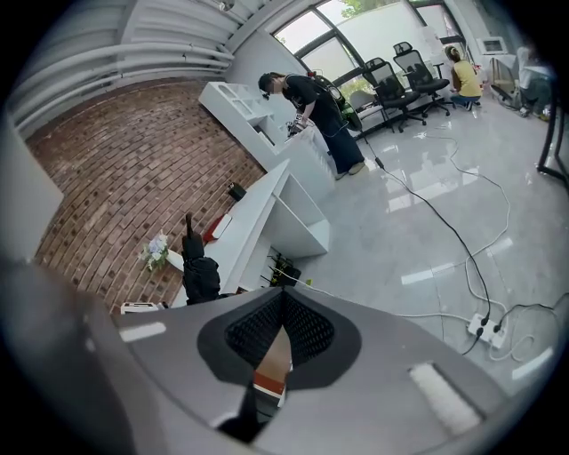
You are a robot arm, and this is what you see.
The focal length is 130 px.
Query: How far does the camera sit from the spot at (338,253)? Tell me briefly.
Result: Somewhere near 1016 millimeters.
Query: How far does the camera sit from the spot at (232,290)? Tell me briefly.
Result: Somewhere near 434 millimeters.
Query: How far does the camera sit from the umbrella at (200,272)? Tell me briefly.
Result: Somewhere near 219 millimeters.
